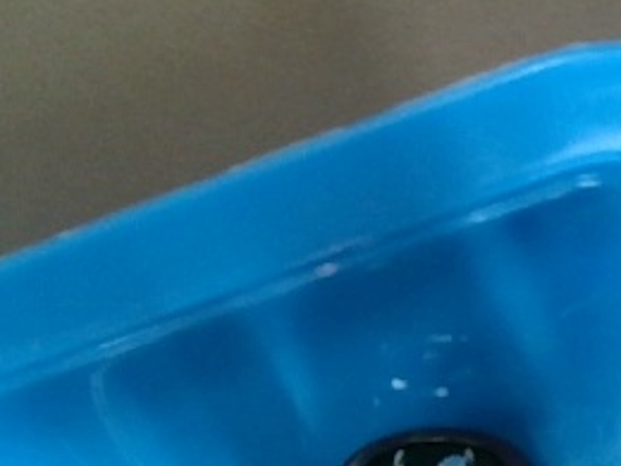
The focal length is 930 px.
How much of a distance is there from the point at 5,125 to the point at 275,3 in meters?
0.047

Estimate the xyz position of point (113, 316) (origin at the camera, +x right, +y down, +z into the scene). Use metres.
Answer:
(-0.024, 0.011, 0.124)

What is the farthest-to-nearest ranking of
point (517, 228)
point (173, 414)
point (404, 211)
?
point (173, 414) > point (517, 228) > point (404, 211)

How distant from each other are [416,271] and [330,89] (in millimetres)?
31

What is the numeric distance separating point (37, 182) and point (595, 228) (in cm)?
8.8

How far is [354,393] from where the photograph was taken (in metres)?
0.155

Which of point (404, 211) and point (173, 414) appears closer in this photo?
point (404, 211)

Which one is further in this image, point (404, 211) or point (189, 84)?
point (189, 84)

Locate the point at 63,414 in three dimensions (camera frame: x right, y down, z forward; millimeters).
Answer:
(-41, 31, 166)

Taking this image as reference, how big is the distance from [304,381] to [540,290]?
4.2cm

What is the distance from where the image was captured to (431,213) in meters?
0.112

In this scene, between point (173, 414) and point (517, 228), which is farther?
point (173, 414)

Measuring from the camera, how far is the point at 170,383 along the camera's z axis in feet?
0.528

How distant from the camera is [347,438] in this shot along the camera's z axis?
0.158m

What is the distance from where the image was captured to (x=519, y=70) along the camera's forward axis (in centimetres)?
10.6

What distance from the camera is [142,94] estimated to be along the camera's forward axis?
0.492ft

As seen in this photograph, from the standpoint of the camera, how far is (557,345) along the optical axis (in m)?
0.146

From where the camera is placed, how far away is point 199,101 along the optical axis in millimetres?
149

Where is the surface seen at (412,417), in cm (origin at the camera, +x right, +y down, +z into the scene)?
(1.7, 3.1, 15.5)

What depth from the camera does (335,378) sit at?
155 millimetres

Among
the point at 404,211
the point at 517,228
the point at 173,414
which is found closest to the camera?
the point at 404,211
